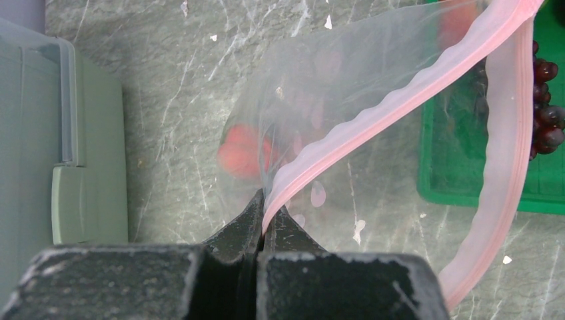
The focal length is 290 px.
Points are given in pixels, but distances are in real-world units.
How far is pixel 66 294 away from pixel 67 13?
0.663 meters

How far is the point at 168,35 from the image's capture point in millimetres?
467

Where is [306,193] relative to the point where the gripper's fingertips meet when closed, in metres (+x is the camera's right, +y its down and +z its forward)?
(0.040, 0.026, 0.249)

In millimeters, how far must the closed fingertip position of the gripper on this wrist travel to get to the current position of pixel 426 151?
238

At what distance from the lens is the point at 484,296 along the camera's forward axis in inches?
13.65

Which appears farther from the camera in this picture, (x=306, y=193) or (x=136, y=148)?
(x=136, y=148)

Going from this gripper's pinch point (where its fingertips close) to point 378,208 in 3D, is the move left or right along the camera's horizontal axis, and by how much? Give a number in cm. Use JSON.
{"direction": "right", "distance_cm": 13.4}

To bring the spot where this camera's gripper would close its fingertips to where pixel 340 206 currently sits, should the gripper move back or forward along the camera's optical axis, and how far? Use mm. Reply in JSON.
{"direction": "forward", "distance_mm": 240}

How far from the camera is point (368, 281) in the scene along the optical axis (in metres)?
0.032

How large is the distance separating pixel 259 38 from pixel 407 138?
261 mm

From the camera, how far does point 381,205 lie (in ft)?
1.246

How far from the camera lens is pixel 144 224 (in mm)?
442

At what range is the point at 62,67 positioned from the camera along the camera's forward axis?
13.89 inches

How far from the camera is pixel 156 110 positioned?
1.499ft

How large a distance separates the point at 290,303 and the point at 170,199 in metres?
0.444

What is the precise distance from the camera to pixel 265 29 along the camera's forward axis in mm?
435

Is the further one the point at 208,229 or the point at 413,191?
the point at 208,229

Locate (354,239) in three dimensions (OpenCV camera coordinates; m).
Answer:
(0.096, 0.103, 0.382)

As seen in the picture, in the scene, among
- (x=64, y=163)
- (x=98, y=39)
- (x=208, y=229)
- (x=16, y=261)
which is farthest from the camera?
(x=98, y=39)

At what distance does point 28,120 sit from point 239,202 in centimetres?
26.6

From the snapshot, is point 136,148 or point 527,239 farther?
point 136,148

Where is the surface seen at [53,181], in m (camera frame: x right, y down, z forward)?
(-0.253, 0.022, 0.316)

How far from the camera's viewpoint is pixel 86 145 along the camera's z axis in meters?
0.366

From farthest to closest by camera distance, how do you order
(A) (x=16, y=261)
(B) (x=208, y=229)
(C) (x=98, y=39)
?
(C) (x=98, y=39) → (B) (x=208, y=229) → (A) (x=16, y=261)

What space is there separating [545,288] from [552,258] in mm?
36

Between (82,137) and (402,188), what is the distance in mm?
416

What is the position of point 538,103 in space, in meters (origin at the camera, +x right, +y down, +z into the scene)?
(0.275, -0.062, 0.305)
